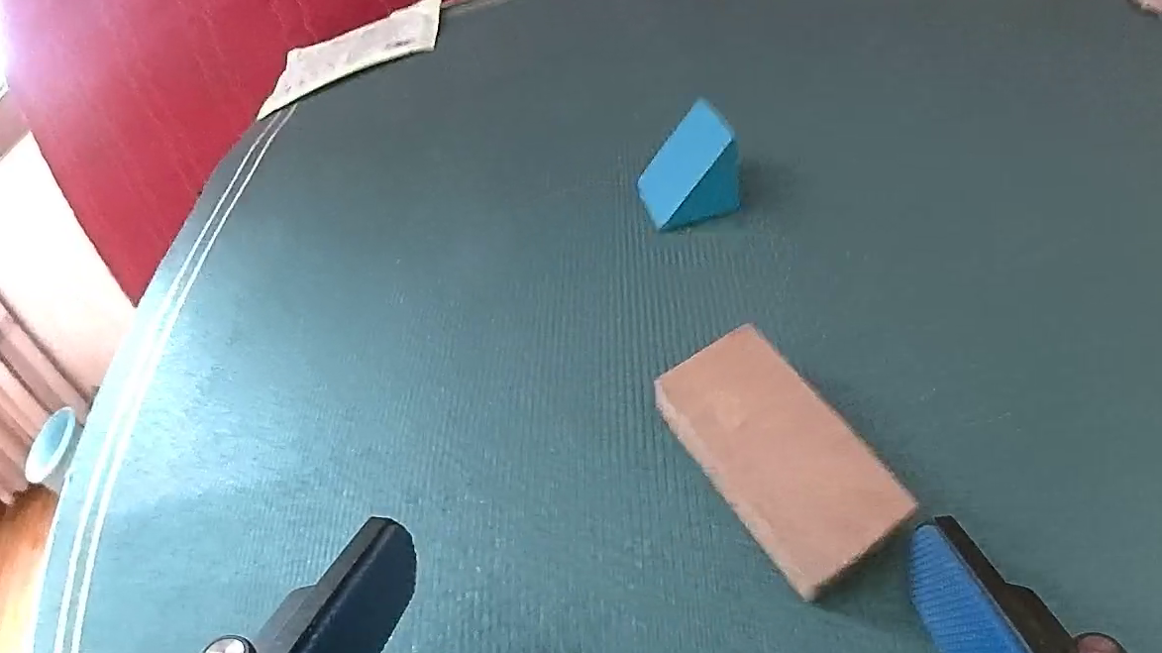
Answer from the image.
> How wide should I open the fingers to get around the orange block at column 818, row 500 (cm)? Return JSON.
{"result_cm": 2.8}
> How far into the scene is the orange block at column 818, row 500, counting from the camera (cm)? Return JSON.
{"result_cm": 11.4}
